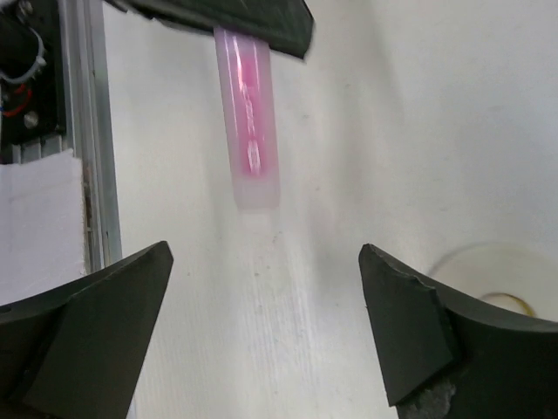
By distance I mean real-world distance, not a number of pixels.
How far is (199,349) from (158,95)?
258 millimetres

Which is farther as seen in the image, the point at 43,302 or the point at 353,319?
the point at 353,319

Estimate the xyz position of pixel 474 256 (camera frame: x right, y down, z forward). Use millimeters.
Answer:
(143, 30, 248)

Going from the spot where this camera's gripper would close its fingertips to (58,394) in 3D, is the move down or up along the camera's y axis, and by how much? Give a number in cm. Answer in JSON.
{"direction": "down", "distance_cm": 2.3}

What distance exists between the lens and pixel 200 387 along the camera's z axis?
293 millimetres

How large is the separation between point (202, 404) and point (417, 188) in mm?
254

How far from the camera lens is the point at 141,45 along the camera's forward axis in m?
0.38

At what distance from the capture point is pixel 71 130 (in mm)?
380

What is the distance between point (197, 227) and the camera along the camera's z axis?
1.049 feet

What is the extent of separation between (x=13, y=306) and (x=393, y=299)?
0.10 meters

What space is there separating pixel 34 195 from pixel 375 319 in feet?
1.33

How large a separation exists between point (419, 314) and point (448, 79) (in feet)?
0.85

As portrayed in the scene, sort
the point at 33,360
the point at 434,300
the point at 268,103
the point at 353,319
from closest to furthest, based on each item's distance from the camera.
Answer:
the point at 33,360 → the point at 434,300 → the point at 268,103 → the point at 353,319

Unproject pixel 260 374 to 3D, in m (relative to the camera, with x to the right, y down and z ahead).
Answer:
(-0.016, 0.132, 0.281)

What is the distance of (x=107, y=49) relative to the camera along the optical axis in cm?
39.1

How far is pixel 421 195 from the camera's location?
0.27 metres

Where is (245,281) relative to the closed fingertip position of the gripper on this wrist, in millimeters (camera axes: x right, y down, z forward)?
(-23, 42, 149)

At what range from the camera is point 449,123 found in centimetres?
27.5

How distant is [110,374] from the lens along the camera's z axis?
3.79 inches

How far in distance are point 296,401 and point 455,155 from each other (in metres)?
0.23

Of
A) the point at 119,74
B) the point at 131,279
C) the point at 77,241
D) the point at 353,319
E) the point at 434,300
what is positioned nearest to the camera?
the point at 434,300

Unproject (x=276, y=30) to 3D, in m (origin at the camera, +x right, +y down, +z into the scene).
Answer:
(-0.001, -0.073, 0.136)

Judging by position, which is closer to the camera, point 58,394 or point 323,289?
point 58,394

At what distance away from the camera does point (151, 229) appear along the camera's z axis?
0.33m

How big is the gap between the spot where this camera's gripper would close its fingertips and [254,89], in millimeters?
72

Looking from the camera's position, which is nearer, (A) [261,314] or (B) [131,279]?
(B) [131,279]

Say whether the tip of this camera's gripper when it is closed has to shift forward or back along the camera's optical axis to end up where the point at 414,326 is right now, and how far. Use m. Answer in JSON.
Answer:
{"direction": "back", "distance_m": 0.058}
